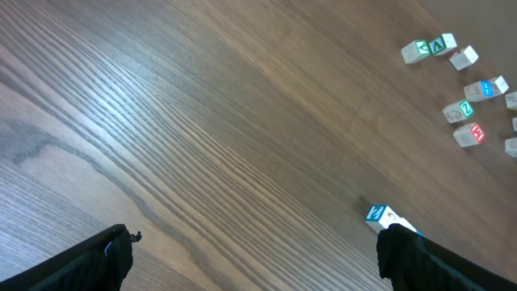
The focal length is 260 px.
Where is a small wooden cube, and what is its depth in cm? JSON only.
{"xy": [469, 134], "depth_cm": 46.3}
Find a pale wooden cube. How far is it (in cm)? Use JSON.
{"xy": [462, 60], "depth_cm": 51.5}
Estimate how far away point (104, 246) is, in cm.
8.0
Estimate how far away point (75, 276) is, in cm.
6.8
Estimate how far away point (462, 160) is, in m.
0.479
